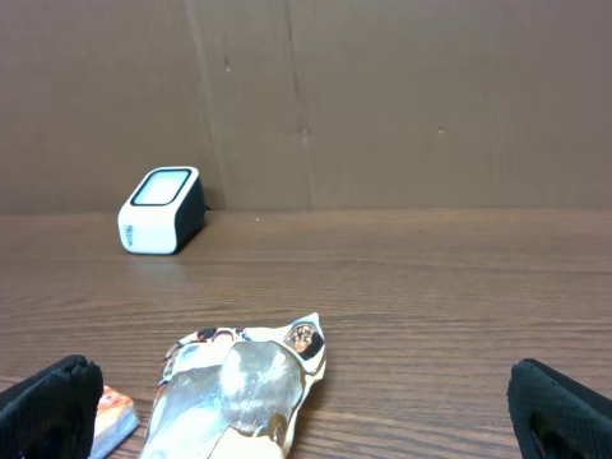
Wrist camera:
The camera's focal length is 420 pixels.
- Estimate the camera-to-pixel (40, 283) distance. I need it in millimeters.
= 538
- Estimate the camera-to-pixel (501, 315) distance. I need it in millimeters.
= 380
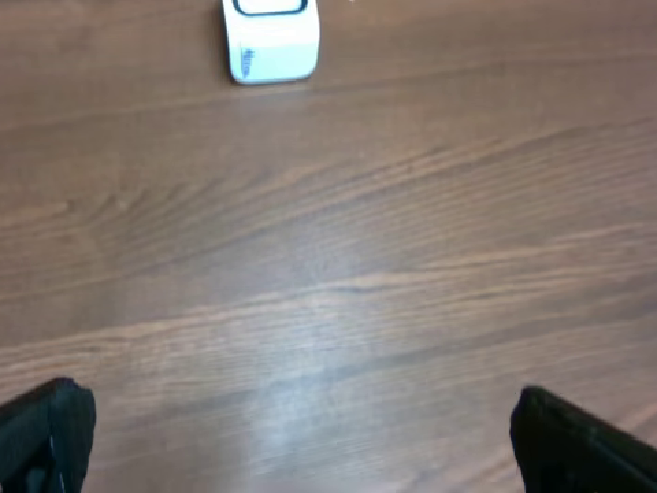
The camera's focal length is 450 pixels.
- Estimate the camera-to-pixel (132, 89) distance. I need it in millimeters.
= 434
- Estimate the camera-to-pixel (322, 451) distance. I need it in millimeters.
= 345
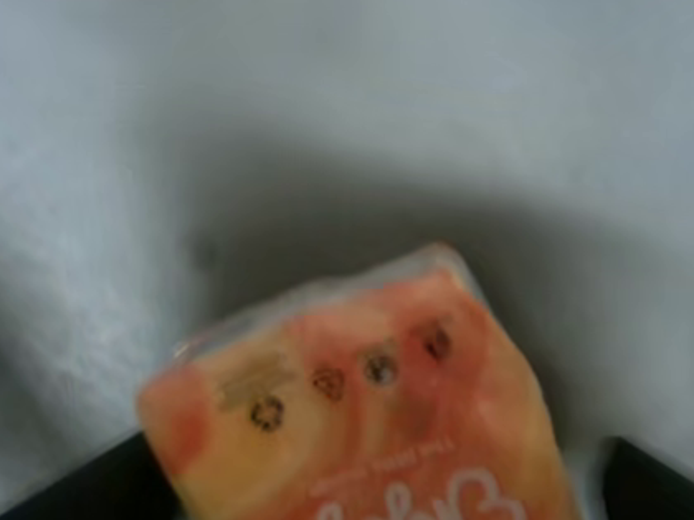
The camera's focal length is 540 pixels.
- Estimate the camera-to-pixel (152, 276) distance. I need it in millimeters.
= 93
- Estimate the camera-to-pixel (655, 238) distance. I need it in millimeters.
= 96
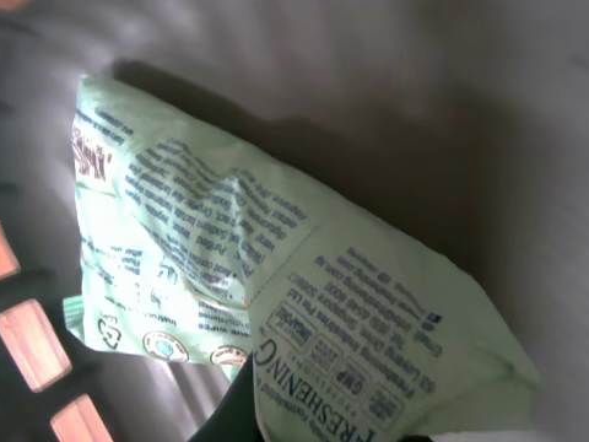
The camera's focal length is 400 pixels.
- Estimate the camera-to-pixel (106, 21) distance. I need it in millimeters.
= 105
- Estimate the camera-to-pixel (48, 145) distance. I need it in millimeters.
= 124
